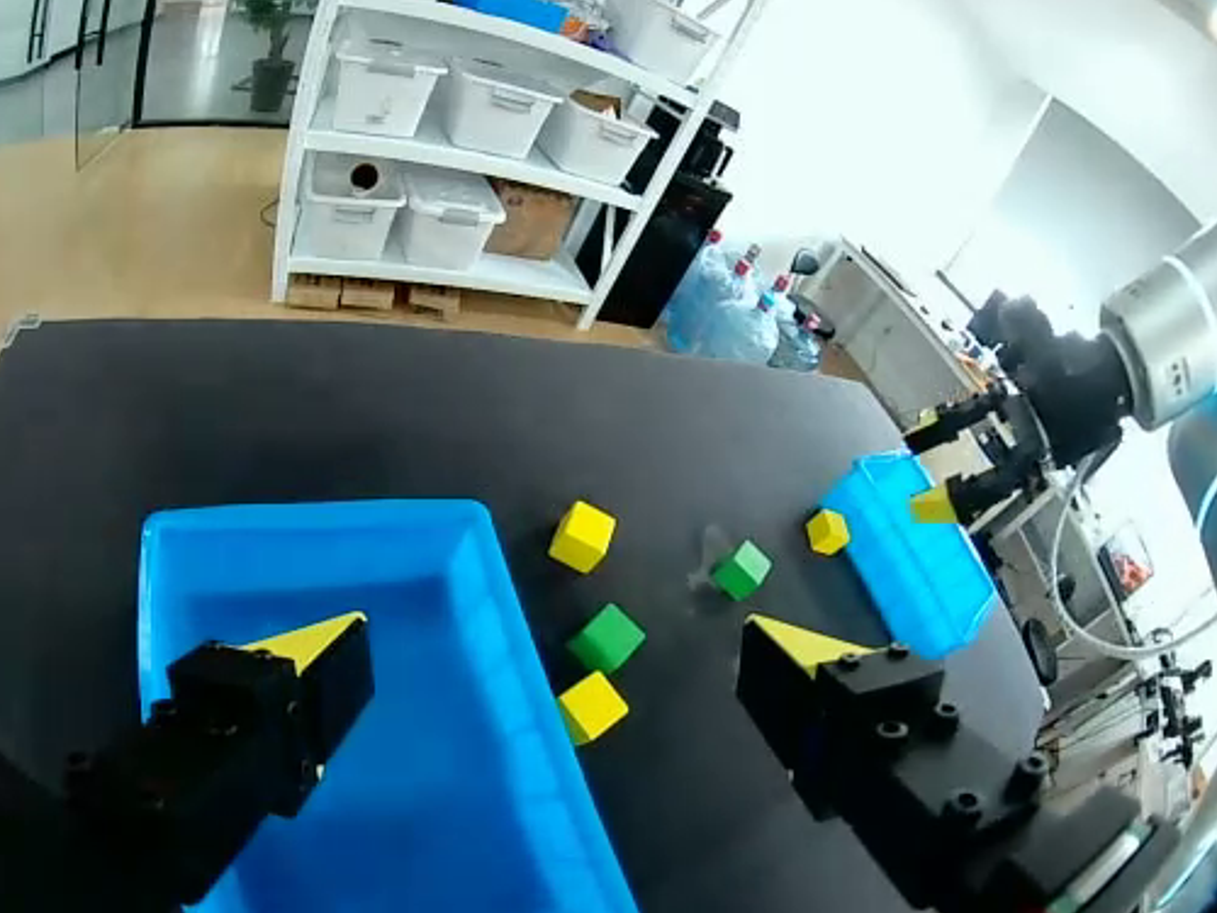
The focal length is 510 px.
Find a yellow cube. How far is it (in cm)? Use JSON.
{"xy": [582, 541], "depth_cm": 31.7}
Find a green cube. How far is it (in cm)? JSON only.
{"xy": [609, 639], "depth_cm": 27.8}
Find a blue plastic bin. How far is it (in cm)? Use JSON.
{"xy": [436, 833], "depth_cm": 19.3}
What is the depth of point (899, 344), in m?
2.690
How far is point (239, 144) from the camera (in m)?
1.956
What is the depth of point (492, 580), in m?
0.240
